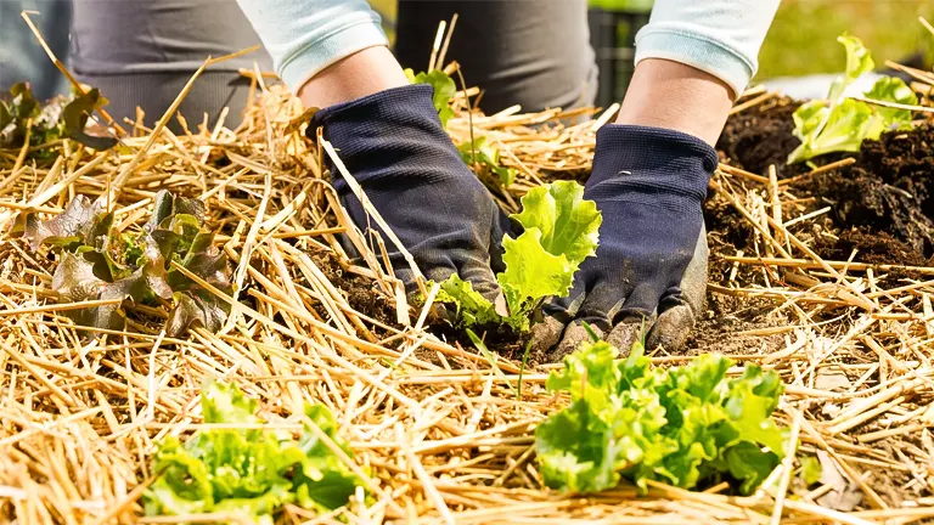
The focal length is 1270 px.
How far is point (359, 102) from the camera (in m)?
1.053
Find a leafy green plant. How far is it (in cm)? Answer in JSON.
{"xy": [657, 422], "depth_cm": 78.4}
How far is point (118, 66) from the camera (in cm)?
140.7
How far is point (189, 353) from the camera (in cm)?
93.3
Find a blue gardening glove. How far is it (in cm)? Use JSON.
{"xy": [640, 243], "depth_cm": 101.6}
